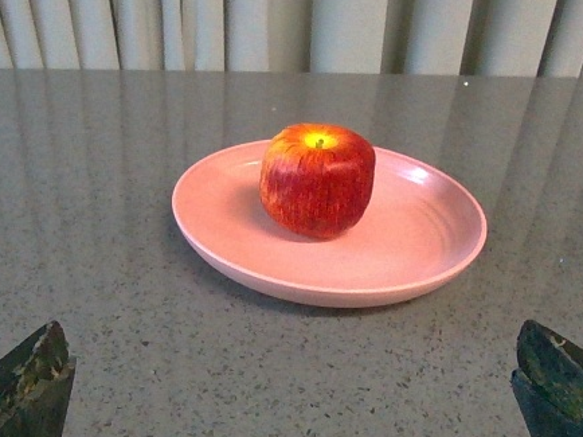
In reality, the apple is 67 mm wide.
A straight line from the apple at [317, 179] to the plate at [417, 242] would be 86 mm long.
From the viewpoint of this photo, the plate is 341 mm away.
